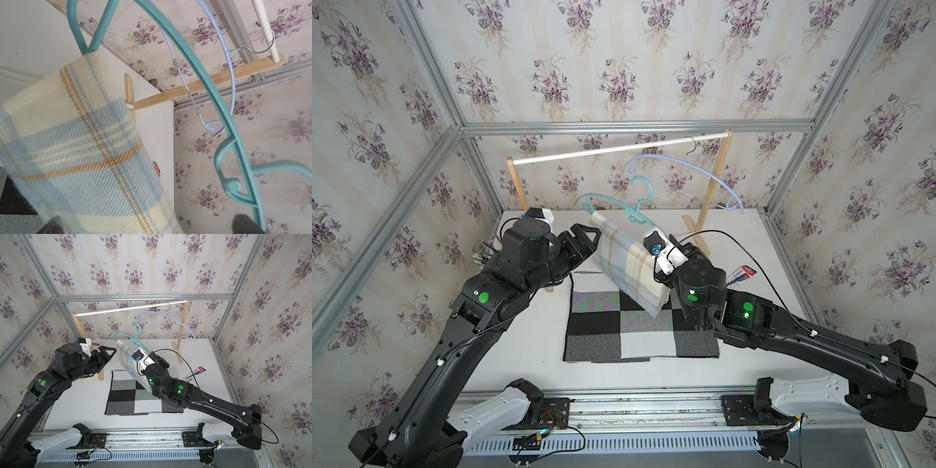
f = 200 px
Question: Is it a move to the right to line the TCP up with the scarf seen at [100, 182]?
Answer: no

Question: How far should the end effector advance along its axis to be level with the scarf seen at [100, 182]?
Answer: 6.5 cm

